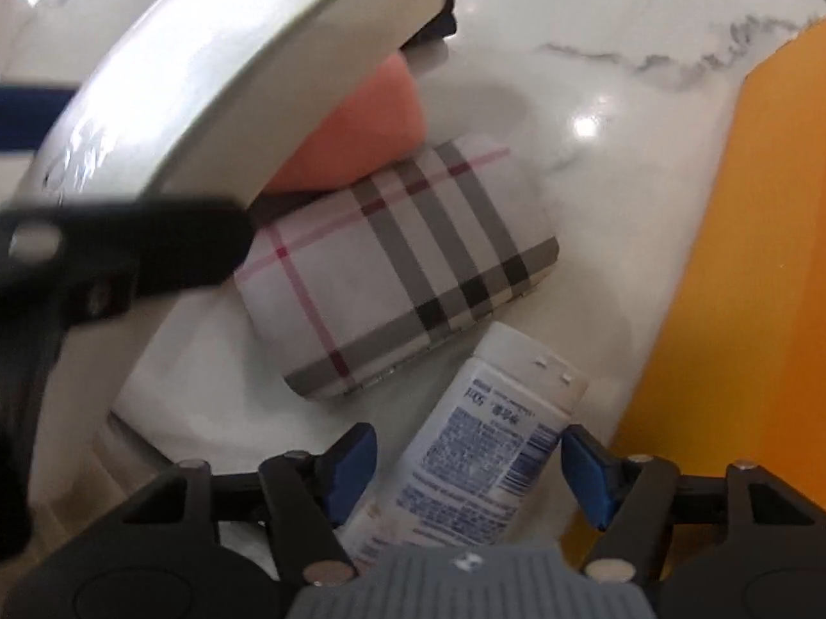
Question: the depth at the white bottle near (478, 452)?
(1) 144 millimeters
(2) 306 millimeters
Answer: 1

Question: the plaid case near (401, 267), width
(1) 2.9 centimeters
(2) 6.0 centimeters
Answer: 2

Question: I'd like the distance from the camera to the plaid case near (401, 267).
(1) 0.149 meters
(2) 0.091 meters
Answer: 1

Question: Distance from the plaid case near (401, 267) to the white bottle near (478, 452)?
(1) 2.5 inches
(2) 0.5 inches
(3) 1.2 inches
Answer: 1

